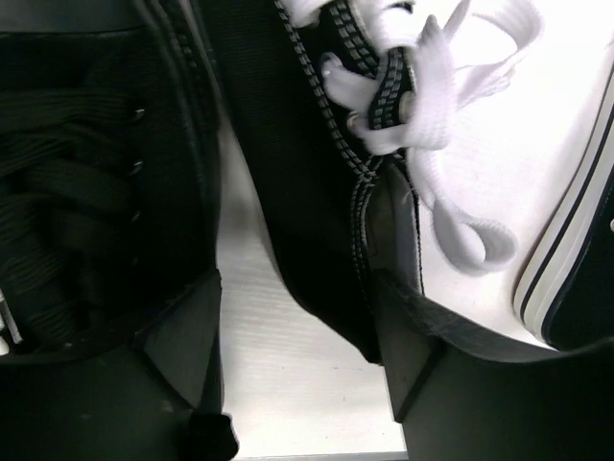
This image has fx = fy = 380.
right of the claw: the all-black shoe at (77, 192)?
No
